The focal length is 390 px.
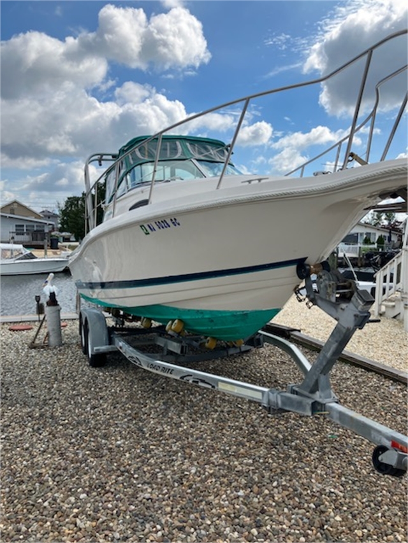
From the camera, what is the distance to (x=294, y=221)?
2.70 metres

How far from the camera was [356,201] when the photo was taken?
250cm

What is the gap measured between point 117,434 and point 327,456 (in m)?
1.64

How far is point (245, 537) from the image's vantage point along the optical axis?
2.08 metres

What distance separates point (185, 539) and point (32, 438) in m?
1.65

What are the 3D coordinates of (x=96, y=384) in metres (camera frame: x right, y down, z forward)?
(-1.18, 1.24, 4.26)

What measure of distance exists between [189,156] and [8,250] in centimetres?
2373

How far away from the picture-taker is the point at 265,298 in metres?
3.12

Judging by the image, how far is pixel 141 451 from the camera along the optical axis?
2.91m

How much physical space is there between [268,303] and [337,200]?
1.05 m

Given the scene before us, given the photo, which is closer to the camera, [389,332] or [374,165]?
[374,165]

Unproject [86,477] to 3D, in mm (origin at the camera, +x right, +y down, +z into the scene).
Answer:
(-789, 1381, 2600)

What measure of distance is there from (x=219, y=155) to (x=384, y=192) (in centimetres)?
297

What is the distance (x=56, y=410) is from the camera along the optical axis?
11.8 feet

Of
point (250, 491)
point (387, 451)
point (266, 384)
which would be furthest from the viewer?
point (266, 384)

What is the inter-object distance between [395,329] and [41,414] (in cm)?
584

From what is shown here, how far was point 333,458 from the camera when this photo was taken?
2.80 m

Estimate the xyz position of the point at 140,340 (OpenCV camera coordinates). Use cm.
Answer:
(-79, 86, 482)

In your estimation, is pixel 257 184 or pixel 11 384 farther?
pixel 11 384

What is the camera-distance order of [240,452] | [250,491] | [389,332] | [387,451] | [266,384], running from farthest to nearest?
[389,332] > [266,384] > [240,452] > [250,491] > [387,451]

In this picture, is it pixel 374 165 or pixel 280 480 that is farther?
pixel 280 480

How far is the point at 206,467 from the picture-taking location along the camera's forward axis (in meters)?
2.71

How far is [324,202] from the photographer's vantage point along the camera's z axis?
8.34ft
